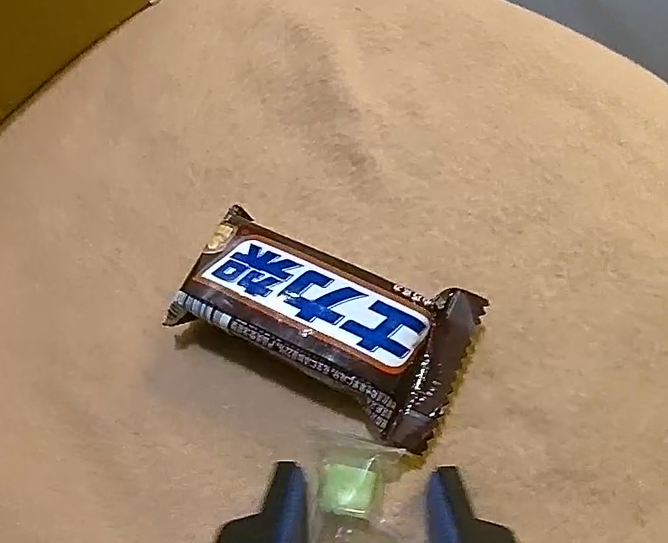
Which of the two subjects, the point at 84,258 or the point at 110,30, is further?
the point at 110,30

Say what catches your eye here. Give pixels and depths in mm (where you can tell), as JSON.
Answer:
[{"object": "brown chocolate bar", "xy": [315, 315], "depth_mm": 121}, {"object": "tan cloth", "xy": [610, 222], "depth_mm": 146}, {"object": "small clear packet", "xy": [362, 521]}]

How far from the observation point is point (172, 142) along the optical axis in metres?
0.181

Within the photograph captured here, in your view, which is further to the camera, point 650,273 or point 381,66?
point 381,66

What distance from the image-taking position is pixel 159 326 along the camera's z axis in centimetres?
14.8

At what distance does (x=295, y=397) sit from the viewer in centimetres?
13.3

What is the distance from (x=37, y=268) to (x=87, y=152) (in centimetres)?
5.1

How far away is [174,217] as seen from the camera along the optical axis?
0.165 metres

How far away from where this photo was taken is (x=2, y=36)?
17.5 centimetres

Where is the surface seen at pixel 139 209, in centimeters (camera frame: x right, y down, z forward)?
(-6.6, -2.3, 16.9)

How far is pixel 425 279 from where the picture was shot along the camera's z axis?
143mm

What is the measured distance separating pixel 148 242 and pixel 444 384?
0.103 m

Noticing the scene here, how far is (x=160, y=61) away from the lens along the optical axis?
0.671 feet

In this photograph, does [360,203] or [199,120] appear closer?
[360,203]

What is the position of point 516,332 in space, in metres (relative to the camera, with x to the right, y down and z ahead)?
(0.049, 0.015, 0.133)

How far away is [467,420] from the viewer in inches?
4.87

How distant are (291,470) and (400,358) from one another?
0.035 metres

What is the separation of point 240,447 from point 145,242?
0.246 feet
